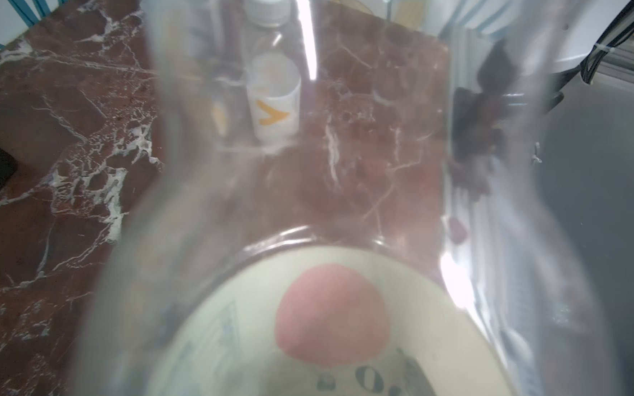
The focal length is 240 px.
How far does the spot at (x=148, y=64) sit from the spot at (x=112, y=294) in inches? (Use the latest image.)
13.2
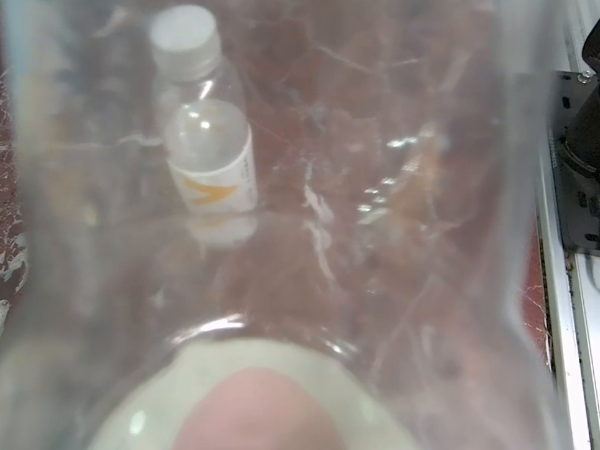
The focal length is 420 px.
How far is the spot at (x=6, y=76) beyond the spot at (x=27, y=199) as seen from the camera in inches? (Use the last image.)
3.8
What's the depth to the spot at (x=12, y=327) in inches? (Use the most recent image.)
12.7
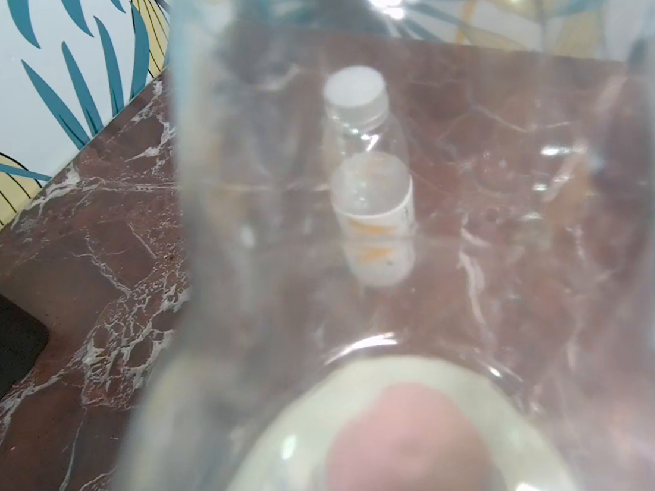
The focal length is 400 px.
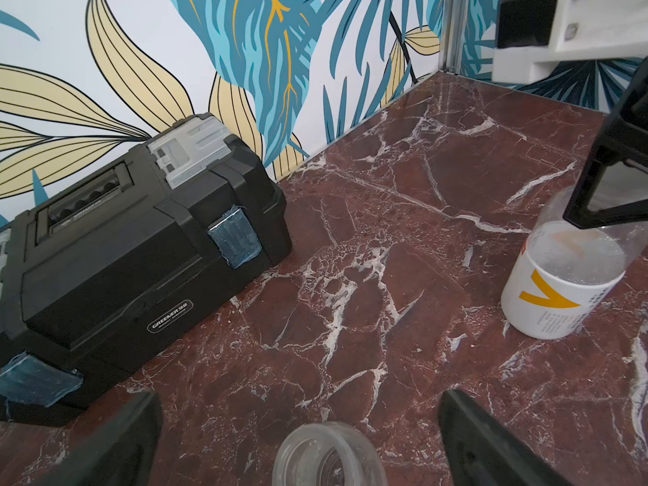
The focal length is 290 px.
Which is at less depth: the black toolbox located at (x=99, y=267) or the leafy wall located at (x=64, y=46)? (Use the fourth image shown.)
black toolbox
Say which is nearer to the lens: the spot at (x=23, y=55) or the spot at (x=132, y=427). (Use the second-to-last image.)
spot at (x=132, y=427)
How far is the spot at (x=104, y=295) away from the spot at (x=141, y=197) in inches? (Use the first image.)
4.3
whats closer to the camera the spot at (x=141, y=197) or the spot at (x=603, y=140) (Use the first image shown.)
spot at (x=141, y=197)
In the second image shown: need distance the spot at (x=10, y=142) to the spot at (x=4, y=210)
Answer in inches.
3.4
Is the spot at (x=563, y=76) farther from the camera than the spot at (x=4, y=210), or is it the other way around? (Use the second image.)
spot at (x=563, y=76)
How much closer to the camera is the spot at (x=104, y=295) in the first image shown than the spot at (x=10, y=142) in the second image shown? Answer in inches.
6.1
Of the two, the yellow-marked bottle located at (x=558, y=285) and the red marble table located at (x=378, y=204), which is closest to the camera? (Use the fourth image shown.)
yellow-marked bottle
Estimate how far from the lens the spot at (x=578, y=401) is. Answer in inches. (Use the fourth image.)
11.8
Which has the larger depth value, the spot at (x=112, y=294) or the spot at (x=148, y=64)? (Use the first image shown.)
spot at (x=148, y=64)
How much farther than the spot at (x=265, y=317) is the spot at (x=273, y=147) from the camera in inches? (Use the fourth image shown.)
6.5
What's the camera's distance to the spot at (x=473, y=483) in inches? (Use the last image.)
3.3
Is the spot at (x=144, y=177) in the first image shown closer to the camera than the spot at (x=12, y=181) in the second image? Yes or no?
yes
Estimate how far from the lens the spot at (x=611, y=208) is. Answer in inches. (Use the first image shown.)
14.9
